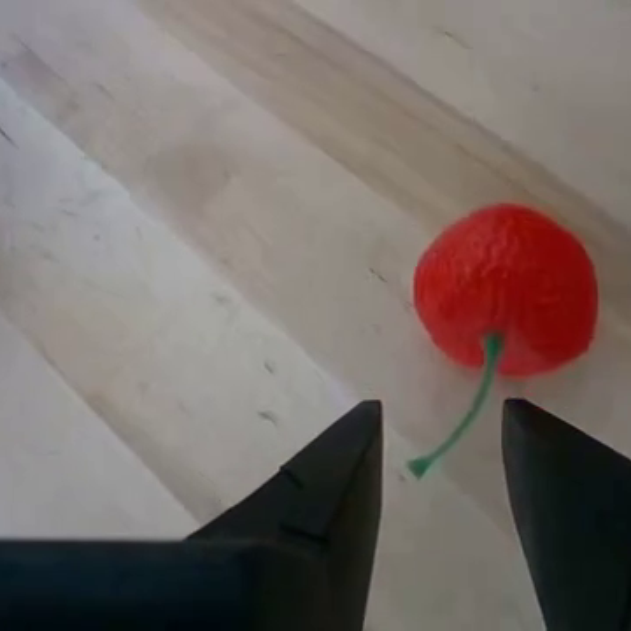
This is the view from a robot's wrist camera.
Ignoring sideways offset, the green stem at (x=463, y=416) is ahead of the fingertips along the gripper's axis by 23 millimetres.
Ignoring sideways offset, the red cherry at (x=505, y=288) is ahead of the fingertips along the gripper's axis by 11 millimetres.
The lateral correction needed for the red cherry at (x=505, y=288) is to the right.
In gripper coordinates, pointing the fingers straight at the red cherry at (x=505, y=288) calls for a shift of 12 millimetres to the right and 23 millimetres up.
